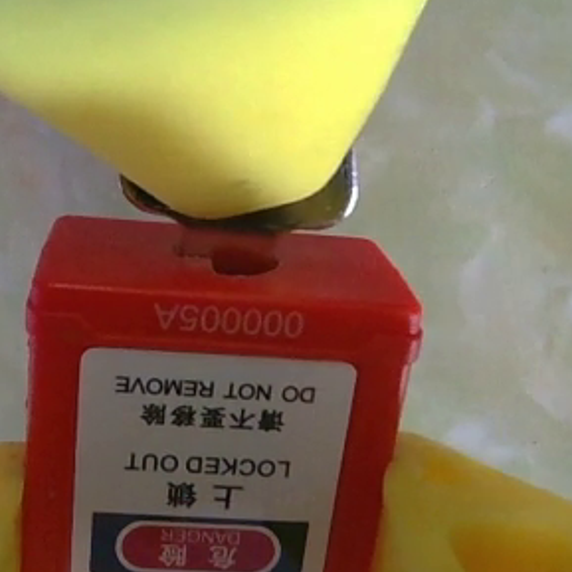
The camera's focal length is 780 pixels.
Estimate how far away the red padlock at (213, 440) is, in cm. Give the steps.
Actual size ≈ 3.6 cm
Edges: (28, 430), (391, 450)
Size in pixels = sqrt((391 - 28)^2 + (450 - 430)^2) = 364 px
Distance = focal length * actual size / size in pixels = 780 * 3.6 / 364 = 7.7 cm
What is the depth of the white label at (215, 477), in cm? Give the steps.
Actual size ≈ 2.6 cm
Edges: (77, 471), (338, 484)
Size in pixels = sqrt((338 - 77)^2 + (484 - 471)^2) = 261 px
Distance = focal length * actual size / size in pixels = 780 * 2.6 / 261 = 7.8 cm
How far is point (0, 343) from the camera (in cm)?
28.2
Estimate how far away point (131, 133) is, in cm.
6.0
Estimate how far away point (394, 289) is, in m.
0.076
